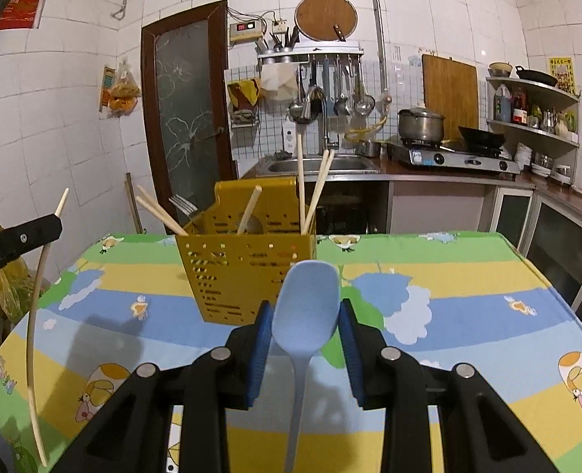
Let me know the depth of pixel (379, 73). around 47.6 inches
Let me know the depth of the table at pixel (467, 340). around 9.3 inches
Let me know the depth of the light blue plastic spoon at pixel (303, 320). around 4.5 inches
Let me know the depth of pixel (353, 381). around 2.8 inches
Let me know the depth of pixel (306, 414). around 7.6 inches
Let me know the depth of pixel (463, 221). around 41.7 inches
